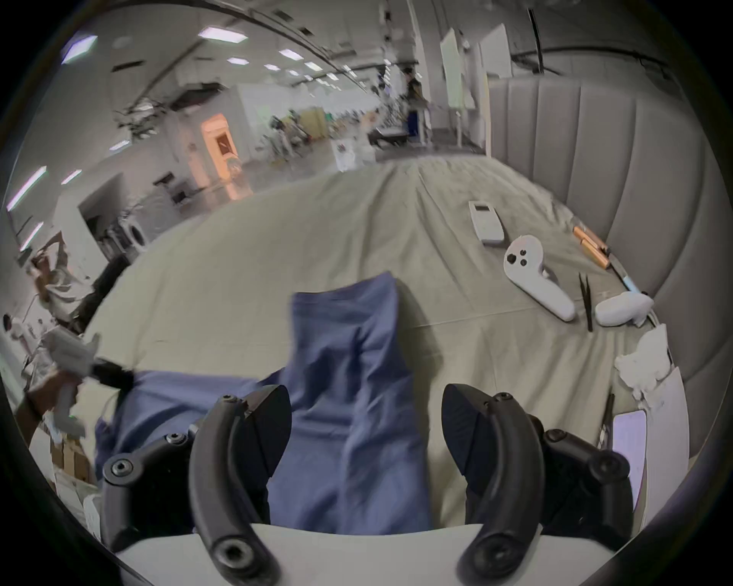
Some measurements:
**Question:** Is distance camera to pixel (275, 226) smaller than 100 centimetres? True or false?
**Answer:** True

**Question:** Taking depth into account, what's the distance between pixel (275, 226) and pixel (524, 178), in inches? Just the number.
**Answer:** 27.9

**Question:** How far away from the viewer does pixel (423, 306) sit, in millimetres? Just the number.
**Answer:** 258

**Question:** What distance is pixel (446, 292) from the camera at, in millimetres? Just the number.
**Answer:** 265

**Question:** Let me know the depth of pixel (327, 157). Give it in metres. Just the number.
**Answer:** 3.497

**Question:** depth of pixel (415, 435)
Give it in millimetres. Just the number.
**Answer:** 155

